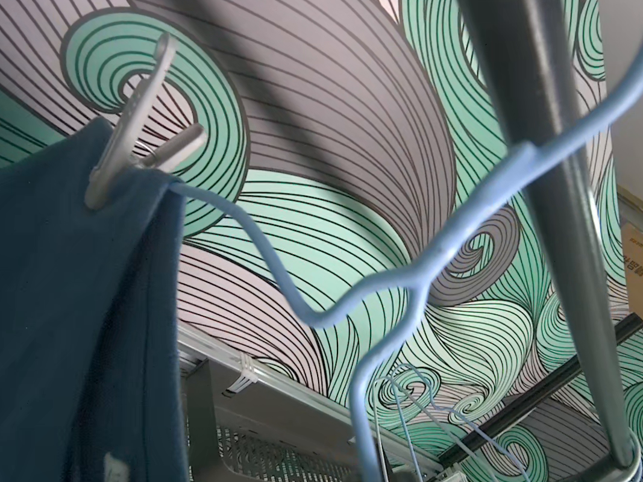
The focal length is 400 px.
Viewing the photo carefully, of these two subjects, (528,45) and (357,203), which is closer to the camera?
(528,45)

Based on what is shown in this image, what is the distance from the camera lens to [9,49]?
303mm

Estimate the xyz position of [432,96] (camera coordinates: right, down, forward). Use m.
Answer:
(0.114, -0.136, 0.403)

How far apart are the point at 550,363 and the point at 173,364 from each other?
932mm

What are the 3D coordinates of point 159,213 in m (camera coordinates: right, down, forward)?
(-0.048, -0.007, 0.133)

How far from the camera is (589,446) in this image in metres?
0.768

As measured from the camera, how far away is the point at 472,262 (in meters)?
0.566

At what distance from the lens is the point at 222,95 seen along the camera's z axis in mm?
354

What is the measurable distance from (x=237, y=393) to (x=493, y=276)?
1.301 feet

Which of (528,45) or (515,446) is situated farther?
(515,446)

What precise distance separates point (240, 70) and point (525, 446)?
914 millimetres

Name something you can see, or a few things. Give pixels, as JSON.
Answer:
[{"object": "blue hanger", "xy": [436, 269]}]

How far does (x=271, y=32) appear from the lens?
1.101 ft

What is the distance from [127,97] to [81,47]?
3.9 centimetres

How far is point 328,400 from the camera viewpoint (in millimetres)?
634

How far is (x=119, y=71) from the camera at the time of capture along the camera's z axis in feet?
1.069

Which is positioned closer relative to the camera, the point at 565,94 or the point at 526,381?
the point at 565,94

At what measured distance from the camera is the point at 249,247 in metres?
0.448
